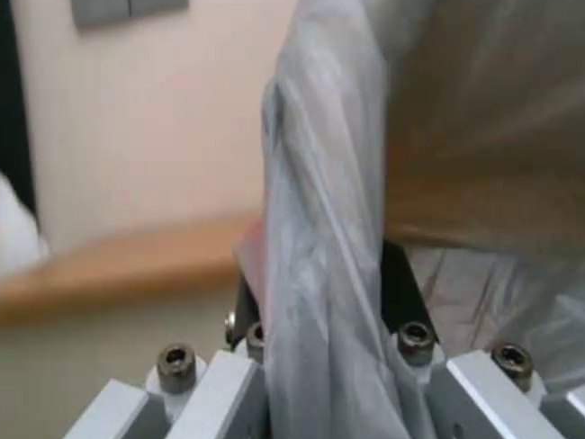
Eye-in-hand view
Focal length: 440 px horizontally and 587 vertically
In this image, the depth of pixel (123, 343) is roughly 31.8 centimetres.
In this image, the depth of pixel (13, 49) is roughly 63.2 centimetres.
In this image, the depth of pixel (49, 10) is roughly 63.9 centimetres.
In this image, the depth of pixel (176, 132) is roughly 65.8 centimetres.
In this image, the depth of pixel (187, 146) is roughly 65.9 centimetres.
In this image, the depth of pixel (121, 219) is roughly 67.2 centimetres.
